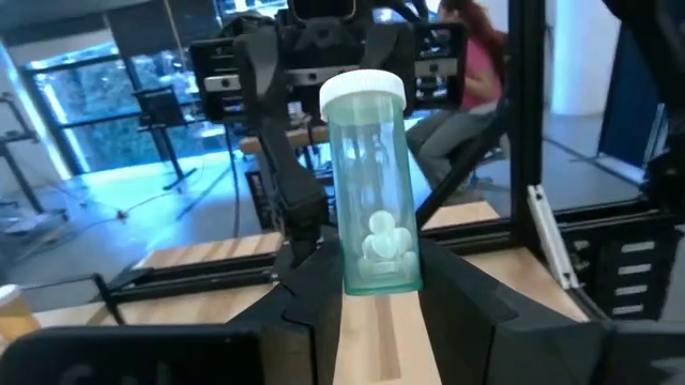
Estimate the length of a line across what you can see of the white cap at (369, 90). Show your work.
Physical size ~ 2.6 cm
Opposite edges: (320, 98), (404, 85)
Apparent size = sqrt((404 - 320)**2 + (98 - 85)**2) = 85 px
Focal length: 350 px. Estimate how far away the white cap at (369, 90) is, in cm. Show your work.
Distance = focal length * physical size / apparent size = 350 * 2.6 / 85 = 10.7 cm
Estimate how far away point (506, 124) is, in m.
0.49
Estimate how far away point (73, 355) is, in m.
0.04
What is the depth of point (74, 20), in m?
3.57
